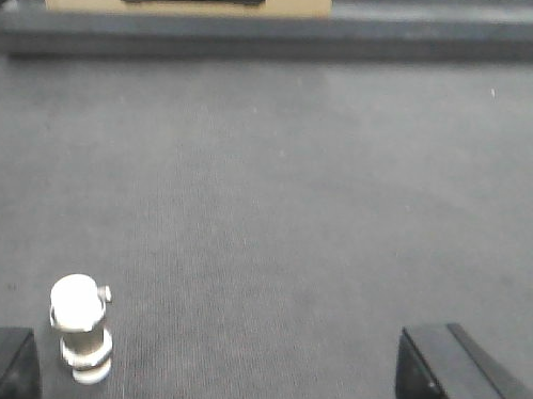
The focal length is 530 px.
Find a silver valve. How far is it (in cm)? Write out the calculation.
Pixel: (79, 301)
Edge pixels: (55, 329), (106, 329)
Span in the image = 106 - 55 = 51 px
True span ~ 3.8 cm
Distance = focal length * true span / span in the image = 530 * 3.8 / 51 = 39.5 cm
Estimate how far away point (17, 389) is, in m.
0.10
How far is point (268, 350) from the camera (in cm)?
46.4
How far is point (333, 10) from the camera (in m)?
1.05
